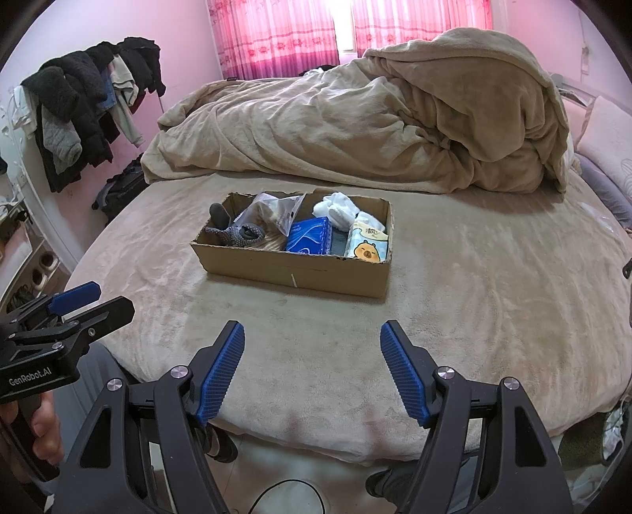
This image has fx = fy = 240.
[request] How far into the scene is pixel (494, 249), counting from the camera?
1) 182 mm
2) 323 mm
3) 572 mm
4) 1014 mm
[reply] 2) 323 mm
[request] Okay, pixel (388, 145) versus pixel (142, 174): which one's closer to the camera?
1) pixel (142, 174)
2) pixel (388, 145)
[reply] 2) pixel (388, 145)
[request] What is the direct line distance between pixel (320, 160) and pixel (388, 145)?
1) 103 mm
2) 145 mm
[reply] 2) 145 mm
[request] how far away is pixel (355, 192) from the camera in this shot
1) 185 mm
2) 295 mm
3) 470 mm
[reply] 3) 470 mm
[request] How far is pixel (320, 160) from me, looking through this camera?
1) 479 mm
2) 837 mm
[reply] 1) 479 mm
